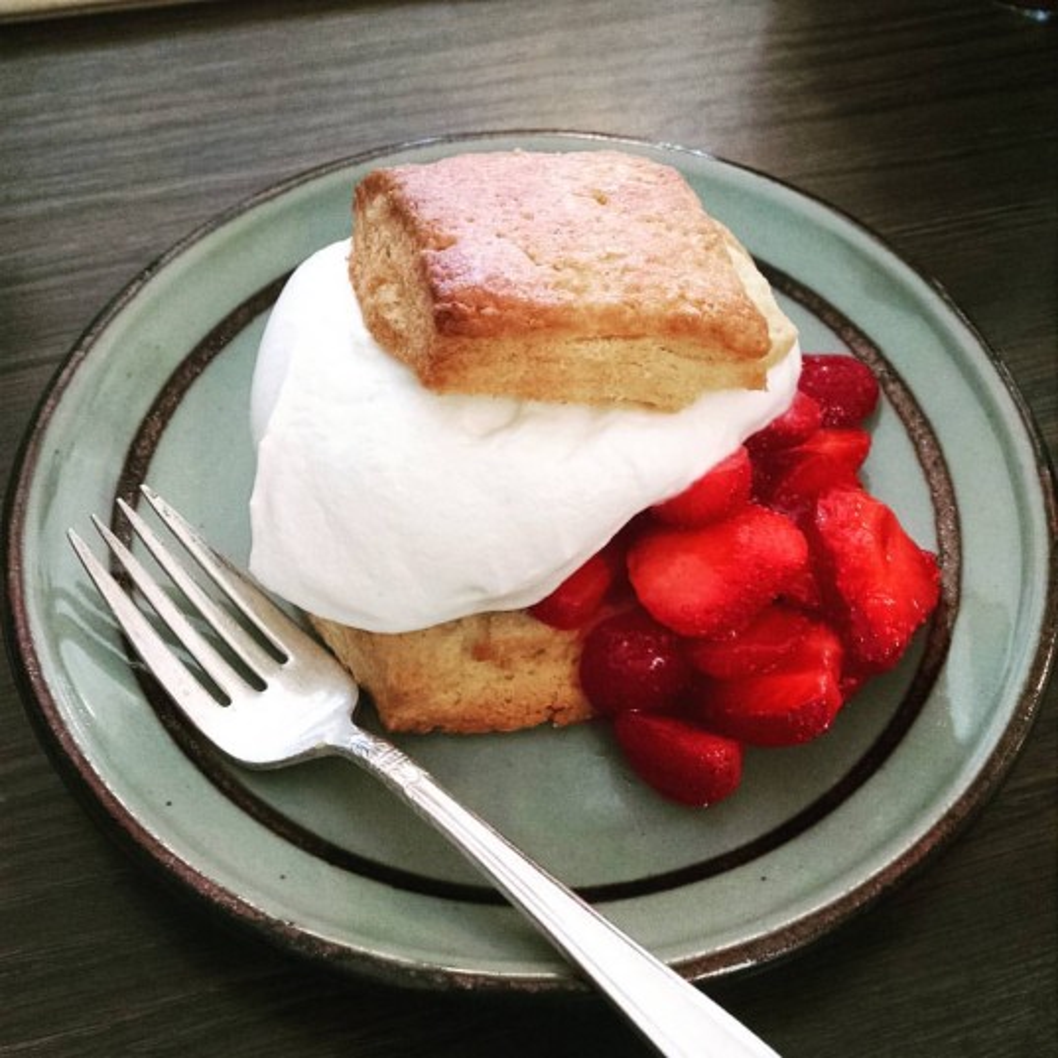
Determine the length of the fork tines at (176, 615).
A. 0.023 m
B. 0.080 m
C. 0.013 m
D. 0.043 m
D.
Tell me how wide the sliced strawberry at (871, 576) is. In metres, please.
0.021 m
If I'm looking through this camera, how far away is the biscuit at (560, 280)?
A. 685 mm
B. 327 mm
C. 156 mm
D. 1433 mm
B.
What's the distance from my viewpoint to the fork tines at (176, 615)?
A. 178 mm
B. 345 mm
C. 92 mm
B.
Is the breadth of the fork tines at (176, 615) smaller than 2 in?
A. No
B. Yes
B.
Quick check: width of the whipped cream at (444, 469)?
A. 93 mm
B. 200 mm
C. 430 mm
A.
